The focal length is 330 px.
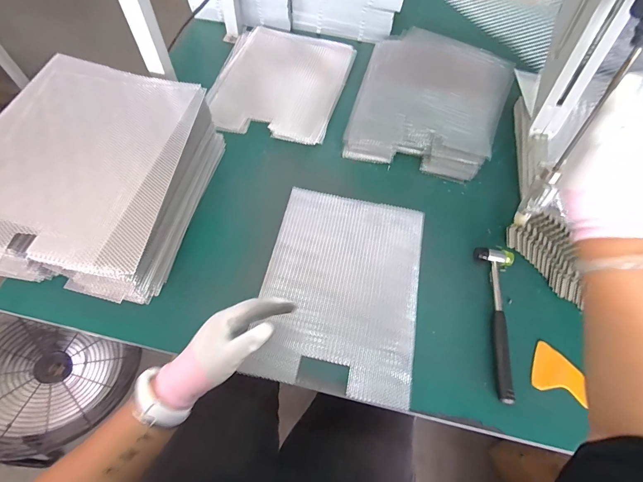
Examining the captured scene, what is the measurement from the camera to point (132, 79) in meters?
0.55

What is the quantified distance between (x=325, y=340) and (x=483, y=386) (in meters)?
0.24

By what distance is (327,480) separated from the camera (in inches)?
21.97

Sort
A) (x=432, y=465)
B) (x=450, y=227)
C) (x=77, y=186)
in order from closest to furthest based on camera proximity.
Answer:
(x=77, y=186) < (x=450, y=227) < (x=432, y=465)

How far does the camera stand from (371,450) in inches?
22.89

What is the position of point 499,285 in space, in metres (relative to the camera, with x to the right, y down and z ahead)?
(0.298, 0.074, 0.555)

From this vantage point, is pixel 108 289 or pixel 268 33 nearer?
pixel 108 289

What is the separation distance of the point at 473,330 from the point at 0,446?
112.7cm

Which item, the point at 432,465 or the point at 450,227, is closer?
the point at 450,227

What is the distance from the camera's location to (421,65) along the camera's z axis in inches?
28.57

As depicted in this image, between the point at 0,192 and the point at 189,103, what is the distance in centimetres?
27.8

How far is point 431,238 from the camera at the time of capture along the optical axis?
1.976ft

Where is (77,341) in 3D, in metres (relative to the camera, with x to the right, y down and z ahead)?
(-0.668, 0.276, 0.905)

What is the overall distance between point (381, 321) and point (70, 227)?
45.5 cm

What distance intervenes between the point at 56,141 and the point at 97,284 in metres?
0.21

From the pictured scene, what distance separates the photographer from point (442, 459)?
97.9cm

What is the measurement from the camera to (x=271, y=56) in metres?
0.77

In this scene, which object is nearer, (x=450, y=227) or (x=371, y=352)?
(x=371, y=352)

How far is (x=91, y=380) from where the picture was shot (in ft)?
3.03

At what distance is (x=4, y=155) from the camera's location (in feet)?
1.48

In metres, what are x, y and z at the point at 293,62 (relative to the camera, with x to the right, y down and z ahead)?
(-0.065, -0.415, 0.768)

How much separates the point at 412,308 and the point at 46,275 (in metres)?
0.57

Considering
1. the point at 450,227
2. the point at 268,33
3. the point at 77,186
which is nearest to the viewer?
the point at 77,186
